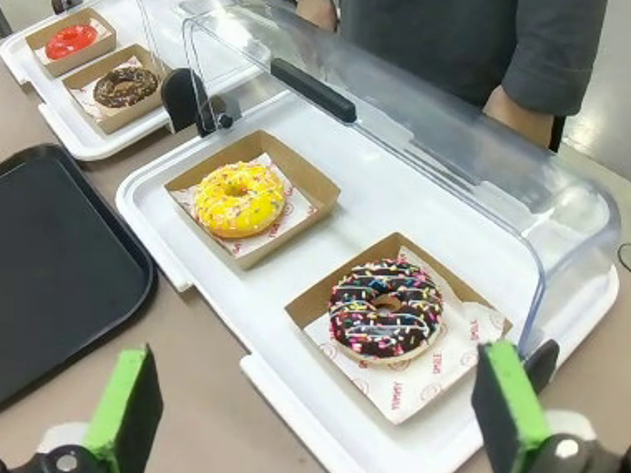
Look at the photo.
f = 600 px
A cursor meant for the chocolate donut at [386, 309] was placed on the yellow donut at [243, 195] by mistake. Which direction, as seen in this photo, corrects it: left or right? -> right
If the chocolate donut at [386, 309] tows the yellow donut at [243, 195] behind it, which way is the pair heading in the image, right or left? -> right
